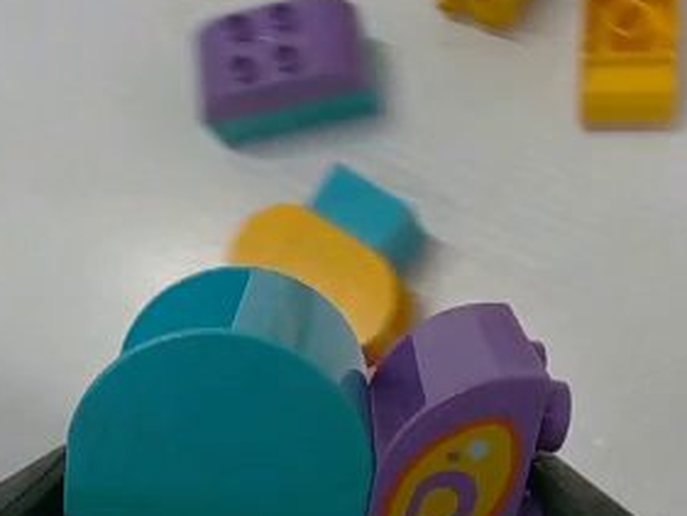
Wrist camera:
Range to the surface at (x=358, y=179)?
Relative to the camera, the surface at (x=358, y=179) sits at a depth of 32.8 centimeters.
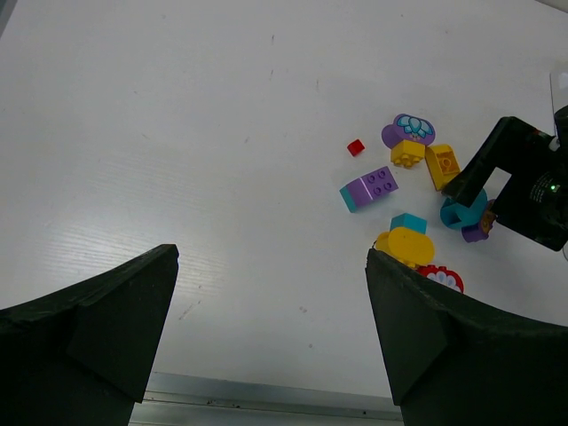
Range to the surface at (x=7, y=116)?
Relative to the camera, the surface at (x=7, y=116) sits at a depth of 36.7 centimeters.
